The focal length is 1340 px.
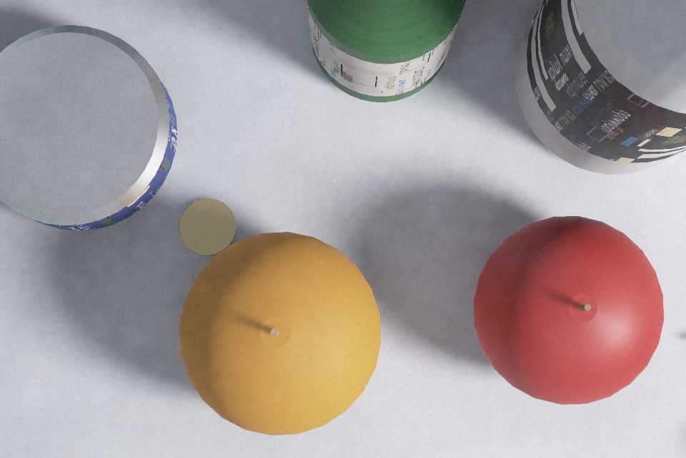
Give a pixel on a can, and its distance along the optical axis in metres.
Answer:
[81,128], 0.560 metres

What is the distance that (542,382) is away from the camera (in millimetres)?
529

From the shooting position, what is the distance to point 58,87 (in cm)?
56.2

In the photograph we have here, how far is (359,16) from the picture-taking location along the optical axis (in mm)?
487

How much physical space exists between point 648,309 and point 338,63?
0.157m

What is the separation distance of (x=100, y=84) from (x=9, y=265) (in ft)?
0.306

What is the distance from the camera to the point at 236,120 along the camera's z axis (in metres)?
0.596

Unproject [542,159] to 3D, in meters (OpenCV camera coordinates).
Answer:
(0.088, -0.031, 0.594)

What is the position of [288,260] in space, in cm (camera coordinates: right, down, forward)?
(-2.1, 1.2, 52.3)

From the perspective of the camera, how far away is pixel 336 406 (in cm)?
53.0

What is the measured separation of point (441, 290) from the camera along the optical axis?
0.589 m

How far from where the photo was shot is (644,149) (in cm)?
51.7

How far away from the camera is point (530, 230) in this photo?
1.777 ft

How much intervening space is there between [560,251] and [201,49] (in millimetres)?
188

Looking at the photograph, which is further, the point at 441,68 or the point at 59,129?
the point at 441,68

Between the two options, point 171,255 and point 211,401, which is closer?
point 211,401

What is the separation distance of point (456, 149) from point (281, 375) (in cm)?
14.3

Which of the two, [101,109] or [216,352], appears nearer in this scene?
[216,352]
